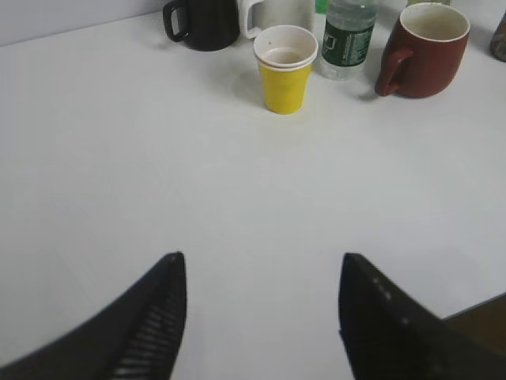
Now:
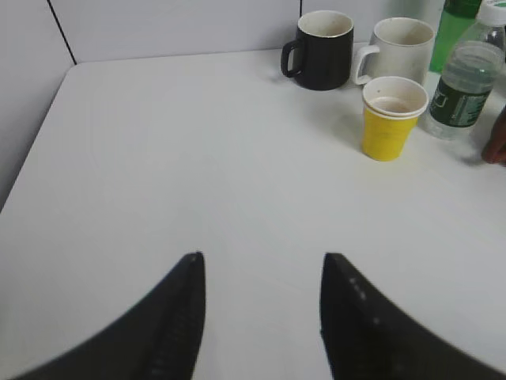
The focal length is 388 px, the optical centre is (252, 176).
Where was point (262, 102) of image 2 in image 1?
[153, 73]
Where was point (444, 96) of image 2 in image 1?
[333, 38]
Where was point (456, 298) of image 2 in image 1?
[374, 232]
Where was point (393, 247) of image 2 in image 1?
[311, 198]
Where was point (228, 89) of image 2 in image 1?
[112, 64]
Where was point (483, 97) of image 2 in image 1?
[368, 33]
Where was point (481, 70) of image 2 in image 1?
[362, 6]
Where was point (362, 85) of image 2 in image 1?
[253, 39]
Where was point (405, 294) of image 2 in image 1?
[329, 240]
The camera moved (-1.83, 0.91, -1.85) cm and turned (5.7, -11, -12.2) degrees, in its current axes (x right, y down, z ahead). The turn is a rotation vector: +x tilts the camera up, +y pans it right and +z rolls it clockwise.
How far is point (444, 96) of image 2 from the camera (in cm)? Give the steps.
Same point in image 1: (333, 38)
Lens distortion: small
Corrected for the turn = (333, 38) rotated by (-5.7, 11, 12.2) degrees = (436, 101)
Disparity in x = 436 - 444 = -8 px, too small to triangulate
Depth ≈ 47.8 cm
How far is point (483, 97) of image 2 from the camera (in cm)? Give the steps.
Same point in image 1: (368, 33)
Lens distortion: small
Corrected for the turn = (368, 33) rotated by (-5.7, 11, 12.2) degrees = (476, 102)
Disparity in x = 476 - 483 = -7 px, too small to triangulate
Depth ≈ 46.2 cm
